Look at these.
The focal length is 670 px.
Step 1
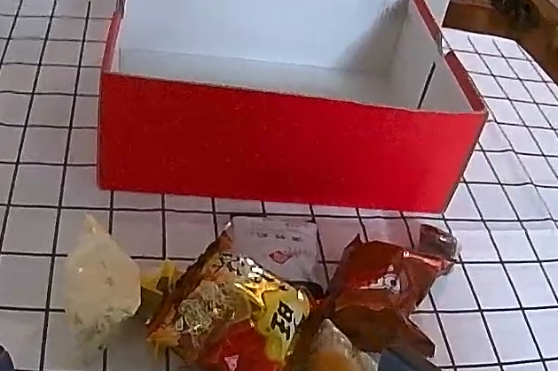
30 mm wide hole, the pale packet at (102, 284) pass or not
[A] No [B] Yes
A
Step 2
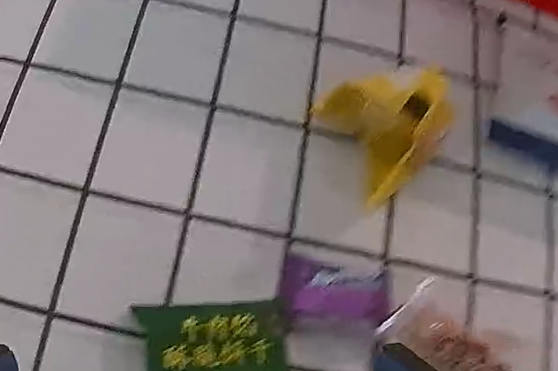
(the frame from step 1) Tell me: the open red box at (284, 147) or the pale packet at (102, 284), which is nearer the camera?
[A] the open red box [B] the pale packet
B
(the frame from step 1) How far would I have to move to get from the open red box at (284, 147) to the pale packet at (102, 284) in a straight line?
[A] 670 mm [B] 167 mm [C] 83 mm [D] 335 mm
B
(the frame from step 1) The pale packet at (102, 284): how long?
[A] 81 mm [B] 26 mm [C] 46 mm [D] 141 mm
A
